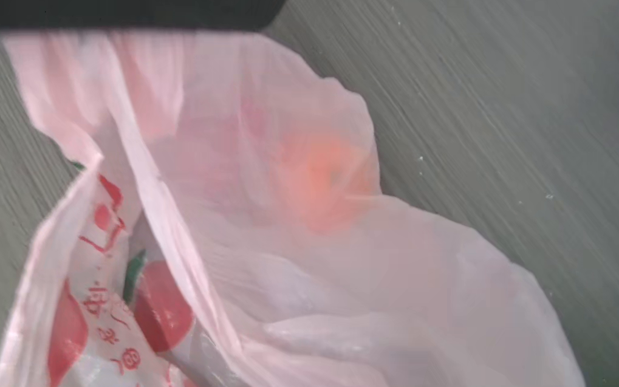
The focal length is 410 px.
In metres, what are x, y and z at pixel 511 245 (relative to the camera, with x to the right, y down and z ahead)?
(0.151, 0.040, 0.388)

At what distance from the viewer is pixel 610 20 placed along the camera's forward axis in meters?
0.51

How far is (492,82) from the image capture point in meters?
0.43

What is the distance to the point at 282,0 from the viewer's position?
97 mm

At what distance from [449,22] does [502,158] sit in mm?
128

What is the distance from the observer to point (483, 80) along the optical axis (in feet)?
1.41

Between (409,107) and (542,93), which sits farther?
(542,93)

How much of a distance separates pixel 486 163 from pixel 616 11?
0.23 m

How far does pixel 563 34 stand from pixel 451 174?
193mm

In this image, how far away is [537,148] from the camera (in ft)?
1.40

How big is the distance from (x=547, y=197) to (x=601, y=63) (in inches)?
6.02

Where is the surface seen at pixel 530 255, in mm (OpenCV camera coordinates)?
(166, 48, 392)

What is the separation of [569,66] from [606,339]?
22.8cm

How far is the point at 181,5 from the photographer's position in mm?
78

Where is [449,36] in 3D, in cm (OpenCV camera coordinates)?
(11.7, -13.3, 43.0)

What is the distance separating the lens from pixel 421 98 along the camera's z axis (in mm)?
400

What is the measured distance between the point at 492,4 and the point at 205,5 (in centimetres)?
43.9

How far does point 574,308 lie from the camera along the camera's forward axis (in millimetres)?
392

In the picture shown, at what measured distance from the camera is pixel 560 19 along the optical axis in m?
0.48
